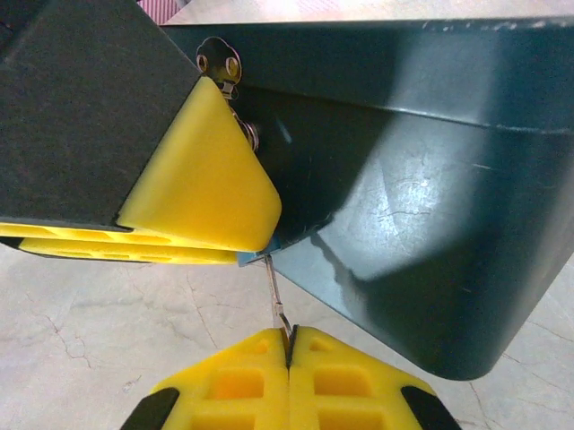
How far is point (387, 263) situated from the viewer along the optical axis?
7.8 cm

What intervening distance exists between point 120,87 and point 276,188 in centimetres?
4.9

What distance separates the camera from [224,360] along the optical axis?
7.4cm

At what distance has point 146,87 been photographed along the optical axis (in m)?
0.066

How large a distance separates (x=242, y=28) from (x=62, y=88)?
0.164 feet

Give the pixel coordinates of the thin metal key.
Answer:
(276, 300)

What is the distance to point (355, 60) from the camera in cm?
6.8

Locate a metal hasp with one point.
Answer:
(220, 64)

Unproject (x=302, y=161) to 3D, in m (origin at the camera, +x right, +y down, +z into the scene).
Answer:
(0.005, -0.014, 0.088)

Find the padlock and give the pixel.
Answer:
(255, 257)

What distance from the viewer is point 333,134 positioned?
7.7 centimetres

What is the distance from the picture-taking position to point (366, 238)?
0.081 meters

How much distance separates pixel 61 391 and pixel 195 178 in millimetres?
208

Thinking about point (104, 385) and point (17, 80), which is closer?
point (17, 80)

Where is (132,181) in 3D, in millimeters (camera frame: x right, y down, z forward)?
(-29, -7, 67)

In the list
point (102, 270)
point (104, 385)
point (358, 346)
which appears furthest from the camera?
point (102, 270)

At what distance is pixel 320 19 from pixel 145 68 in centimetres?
39.0

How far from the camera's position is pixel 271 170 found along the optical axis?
3.84 inches

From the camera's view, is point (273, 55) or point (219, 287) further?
point (219, 287)

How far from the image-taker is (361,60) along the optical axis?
0.067 m
